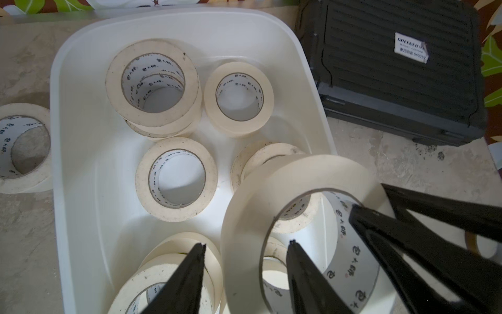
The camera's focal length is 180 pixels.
Suppose the black case at (393, 81) gets nudged to the right in the picture; would it end up more centred? Format: JSON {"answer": "no"}
If I push the black case at (393, 81) from its left side, will it move toward the centre or away from the centre of the photo? Format: JSON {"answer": "away from the centre"}
